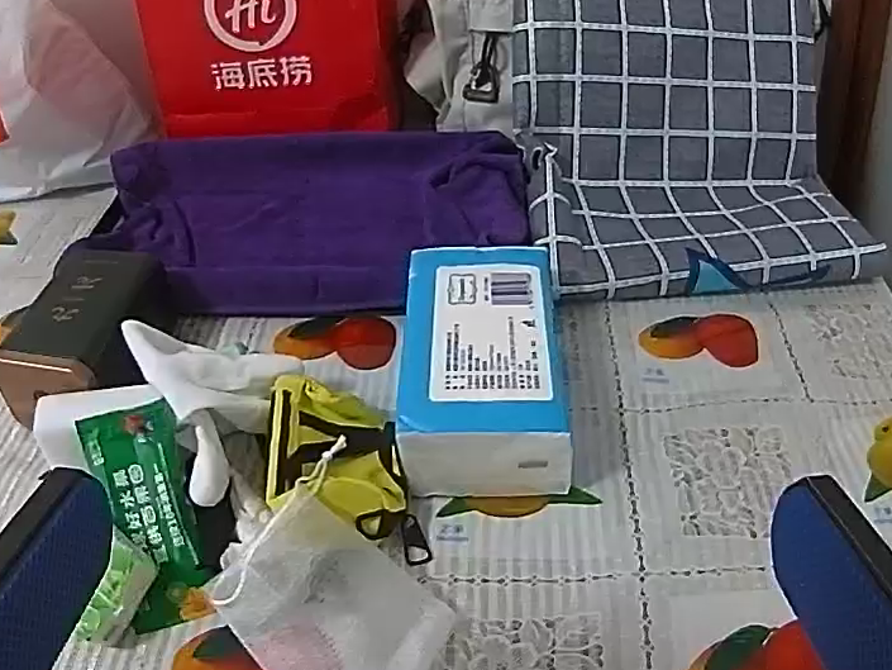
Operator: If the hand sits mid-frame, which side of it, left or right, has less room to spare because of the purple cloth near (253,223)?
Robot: left
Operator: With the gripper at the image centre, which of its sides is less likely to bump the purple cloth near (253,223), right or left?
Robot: right
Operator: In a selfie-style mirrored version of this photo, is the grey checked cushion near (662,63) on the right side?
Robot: no
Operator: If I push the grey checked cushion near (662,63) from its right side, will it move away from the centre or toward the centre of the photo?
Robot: toward the centre
